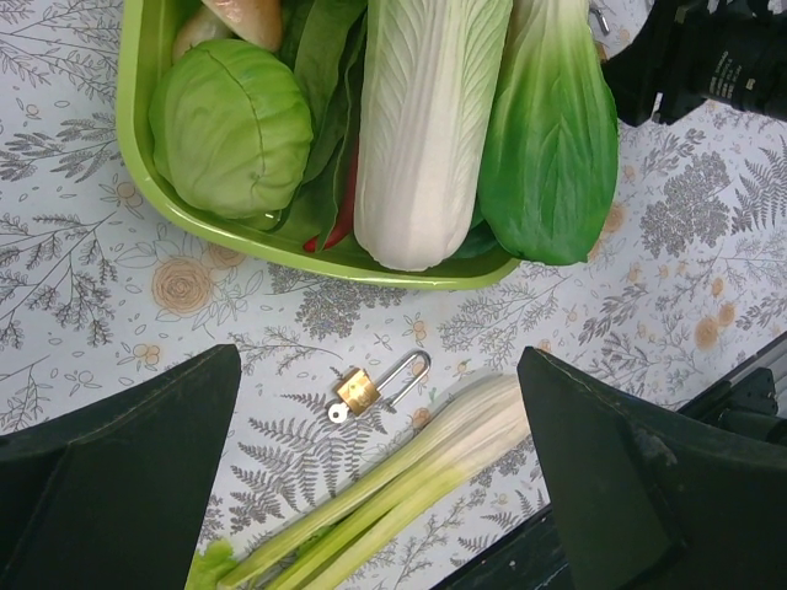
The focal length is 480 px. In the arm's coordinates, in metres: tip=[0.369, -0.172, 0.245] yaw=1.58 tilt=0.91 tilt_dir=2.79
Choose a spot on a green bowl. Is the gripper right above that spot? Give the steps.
Green bowl: at (151, 21)
Spot straight below the gripper: (256, 311)
Offset right in the image ≈ -0.066 m
Offset up in the image ≈ 0.164 m
Image right, in the arm's axes = (cos(yaw), sin(yaw)) = (cos(1.58), sin(1.58)) = (-0.009, 1.000)
Image up, in the arm's axes = (-sin(yaw), cos(yaw)) = (-1.000, -0.009)
Move = offset right · image right + offset up · image up = -0.066 · (-0.009, 1.000) + 0.164 · (-1.000, -0.009) = (-0.163, -0.067) m
Goal = tip + move = (0.369, -0.172) + (-0.163, -0.067) = (0.206, -0.239) m
Length of the move = √((-0.163)² + (-0.067)²) = 0.176 m
Lined up (within 0.02 m)? 0.176 ≥ 0.02, so no
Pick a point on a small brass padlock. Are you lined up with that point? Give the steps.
Small brass padlock: at (357, 390)
Spot straight below the gripper: (256, 311)
Offset right in the image ≈ 0.074 m
Offset up in the image ≈ -0.063 m
Image right, in the arm's axes = (cos(yaw), sin(yaw)) = (cos(1.58), sin(1.58)) = (-0.009, 1.000)
Image up, in the arm's axes = (-sin(yaw), cos(yaw)) = (-1.000, -0.009)
Move = offset right · image right + offset up · image up = 0.074 · (-0.009, 1.000) + (-0.063) · (-1.000, -0.009) = (0.062, 0.075) m
Goal = tip + move = (0.369, -0.172) + (0.062, 0.075) = (0.431, -0.097) m
Length of the move = √(0.062² + 0.075²) = 0.097 m
Lined up (within 0.02 m)? 0.097 ≥ 0.02, so no
